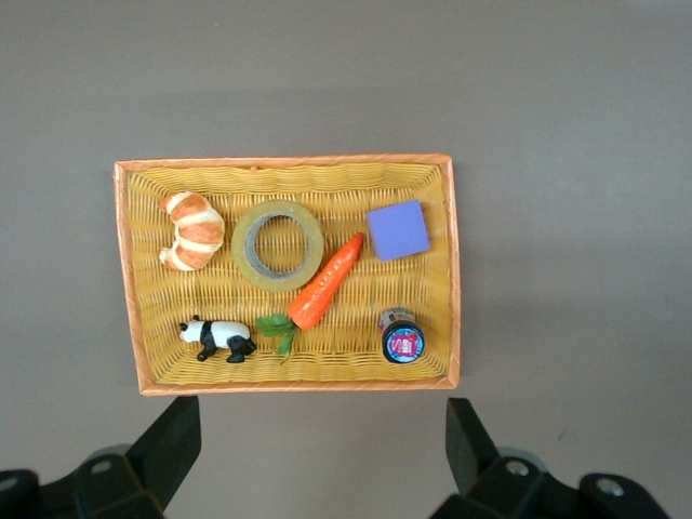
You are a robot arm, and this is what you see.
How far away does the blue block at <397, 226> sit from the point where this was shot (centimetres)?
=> ~48.9 centimetres
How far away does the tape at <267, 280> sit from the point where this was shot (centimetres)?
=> ~50.7 centimetres
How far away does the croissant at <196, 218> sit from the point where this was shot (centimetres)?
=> ~50.1 centimetres
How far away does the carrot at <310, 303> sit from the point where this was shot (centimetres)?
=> ~52.5 centimetres
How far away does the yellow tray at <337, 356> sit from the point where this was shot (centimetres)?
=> ~56.1 centimetres
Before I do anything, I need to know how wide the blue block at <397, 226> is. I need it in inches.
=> ~2.5 inches
